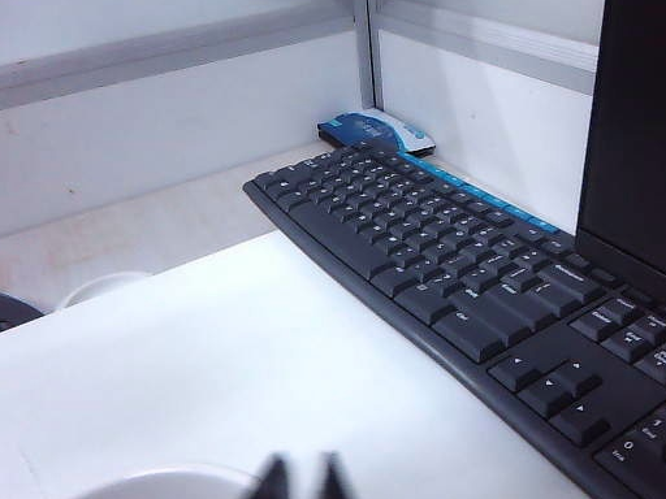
(1) What is the distance between the camera and the spot at (47, 17)? (Unit: mm) A rough figure will do.
Solution: 564
(2) How far back from the lens is the spot at (615, 189)? (Unit: mm) A rough figure will do.
Solution: 236
(3) The spot at (337, 306) — depth? (Unit: mm) A rough figure will do.
Solution: 387
